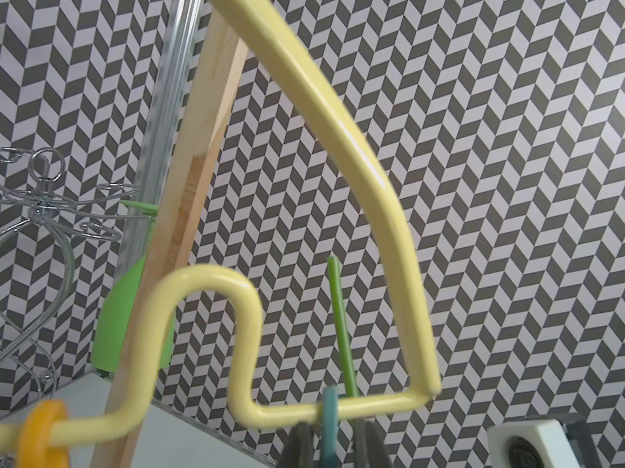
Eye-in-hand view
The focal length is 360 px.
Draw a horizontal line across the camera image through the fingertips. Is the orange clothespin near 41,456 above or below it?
below
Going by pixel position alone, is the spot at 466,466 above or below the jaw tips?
below
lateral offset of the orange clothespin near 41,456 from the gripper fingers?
left: 57 mm
